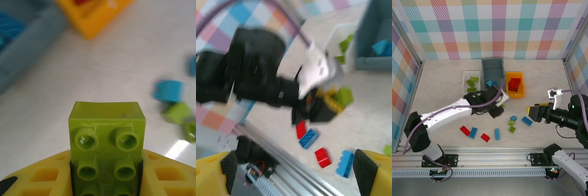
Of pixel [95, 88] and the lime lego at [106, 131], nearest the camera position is the lime lego at [106, 131].
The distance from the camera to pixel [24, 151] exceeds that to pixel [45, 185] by 8.0 inches.
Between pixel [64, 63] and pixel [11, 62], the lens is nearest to pixel [11, 62].
